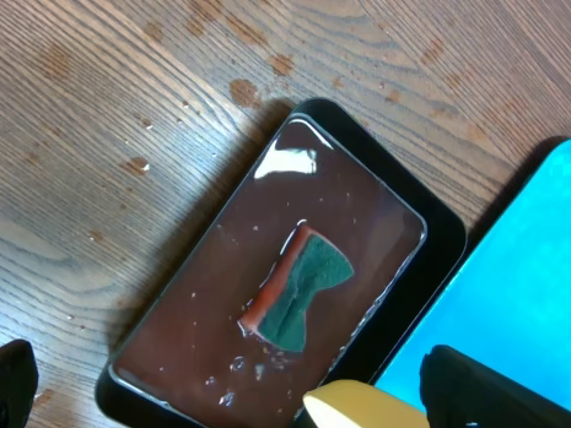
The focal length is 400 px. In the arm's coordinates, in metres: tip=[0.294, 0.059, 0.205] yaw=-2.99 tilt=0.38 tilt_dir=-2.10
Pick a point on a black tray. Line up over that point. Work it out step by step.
Black tray: pixel (125, 406)
Spot straight below the gripper: (158, 220)
Gap right in the picture ≈ -0.029 m
Gap up in the picture ≈ -0.143 m
Picture right, in the arm's axes = (cos(yaw), sin(yaw)) = (cos(-2.99), sin(-2.99)) = (-0.989, -0.151)
Picture up, in the arm's axes = (-sin(yaw), cos(yaw)) = (0.151, -0.989)
Move = gap right × picture right + gap up × picture up = -0.029 × (-0.989, -0.151) + (-0.143) × (0.151, -0.989) = (0.007, 0.146) m
New position = tip + move = (0.294, 0.059) + (0.007, 0.146) = (0.301, 0.205) m
Length of the move = √(0.007² + 0.146²) = 0.146 m
Lined up already (within 0.02 m)? 0.146 ≥ 0.02, so no
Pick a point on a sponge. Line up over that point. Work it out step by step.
Sponge: pixel (311, 269)
Spot straight below the gripper: (158, 220)
Gap right in the picture ≈ 0.113 m
Gap up in the picture ≈ -0.036 m
Picture right, in the arm's axes = (cos(yaw), sin(yaw)) = (cos(-2.99), sin(-2.99)) = (-0.989, -0.151)
Picture up, in the arm's axes = (-sin(yaw), cos(yaw)) = (0.151, -0.989)
Move = gap right × picture right + gap up × picture up = 0.113 × (-0.989, -0.151) + (-0.036) × (0.151, -0.989) = (-0.117, 0.019) m
New position = tip + move = (0.294, 0.059) + (-0.117, 0.019) = (0.177, 0.078) m
Length of the move = √((-0.117)² + 0.019²) = 0.119 m
Lined up already (within 0.02 m)? 0.119 ≥ 0.02, so no
